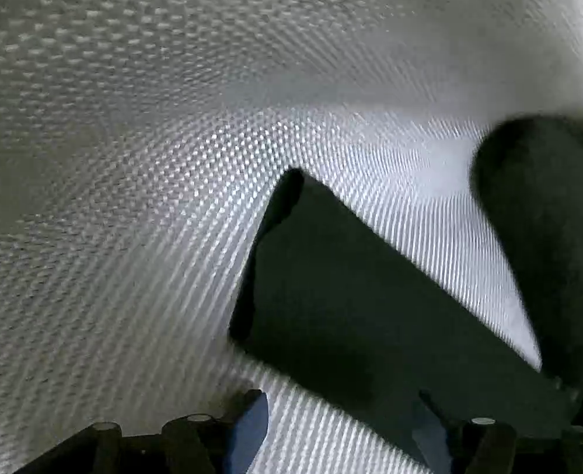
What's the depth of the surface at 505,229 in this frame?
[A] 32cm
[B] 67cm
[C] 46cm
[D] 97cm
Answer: A
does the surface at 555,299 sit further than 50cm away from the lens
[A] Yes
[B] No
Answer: B
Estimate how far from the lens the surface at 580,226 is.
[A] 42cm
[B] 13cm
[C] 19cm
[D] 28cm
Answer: D
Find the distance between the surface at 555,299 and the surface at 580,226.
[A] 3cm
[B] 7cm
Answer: B
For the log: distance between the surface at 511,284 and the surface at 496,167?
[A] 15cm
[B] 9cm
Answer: B
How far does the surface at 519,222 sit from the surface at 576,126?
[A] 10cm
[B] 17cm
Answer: A
